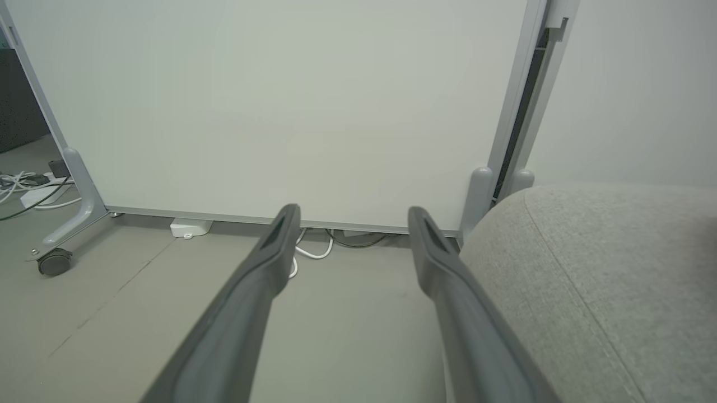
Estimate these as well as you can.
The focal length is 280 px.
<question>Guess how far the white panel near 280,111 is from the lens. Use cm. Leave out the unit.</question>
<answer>54</answer>
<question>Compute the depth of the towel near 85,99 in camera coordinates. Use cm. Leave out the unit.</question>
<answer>Not in the image</answer>
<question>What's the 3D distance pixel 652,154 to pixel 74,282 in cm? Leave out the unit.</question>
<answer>125</answer>
